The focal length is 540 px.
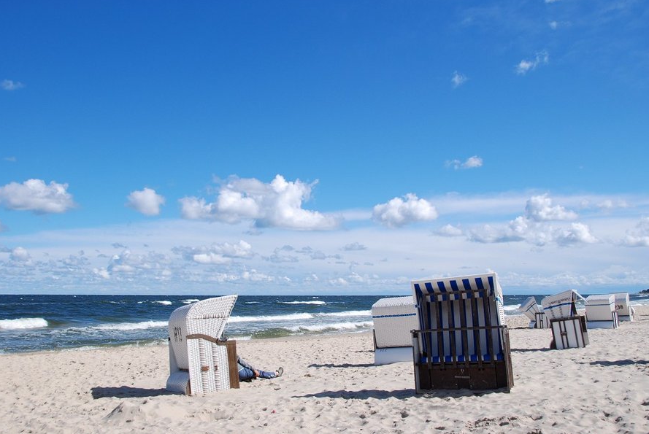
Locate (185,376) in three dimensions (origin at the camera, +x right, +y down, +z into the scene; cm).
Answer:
(-222, 255, 865)

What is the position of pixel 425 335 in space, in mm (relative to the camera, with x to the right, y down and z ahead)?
(1433, 1694, 7672)

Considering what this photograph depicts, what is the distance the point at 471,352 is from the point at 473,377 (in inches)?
16.9

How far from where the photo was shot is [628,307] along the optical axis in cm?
2485

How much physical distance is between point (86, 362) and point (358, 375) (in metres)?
8.52

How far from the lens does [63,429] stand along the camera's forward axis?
6724 millimetres

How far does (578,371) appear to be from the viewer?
8.43m

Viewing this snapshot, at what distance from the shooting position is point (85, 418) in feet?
23.9

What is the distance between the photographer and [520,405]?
6.11 meters

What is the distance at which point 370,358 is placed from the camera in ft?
43.8

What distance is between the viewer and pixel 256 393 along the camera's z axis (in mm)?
8608

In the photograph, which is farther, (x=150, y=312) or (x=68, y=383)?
(x=150, y=312)

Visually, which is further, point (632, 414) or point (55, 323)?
point (55, 323)

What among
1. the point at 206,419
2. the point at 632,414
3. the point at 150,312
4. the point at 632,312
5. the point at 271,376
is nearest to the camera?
the point at 632,414

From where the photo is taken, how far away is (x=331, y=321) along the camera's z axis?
37842 mm

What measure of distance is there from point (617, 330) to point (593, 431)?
15460 millimetres

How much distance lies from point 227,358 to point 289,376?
1967 millimetres

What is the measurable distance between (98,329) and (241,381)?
21536 millimetres

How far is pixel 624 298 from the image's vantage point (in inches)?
981

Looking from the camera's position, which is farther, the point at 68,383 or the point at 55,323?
the point at 55,323

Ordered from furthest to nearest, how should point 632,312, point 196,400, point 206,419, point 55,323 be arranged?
point 55,323 > point 632,312 > point 196,400 > point 206,419

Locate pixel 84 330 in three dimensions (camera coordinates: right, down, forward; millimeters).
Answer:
(-12455, 5878, 27974)

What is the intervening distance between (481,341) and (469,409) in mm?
1622
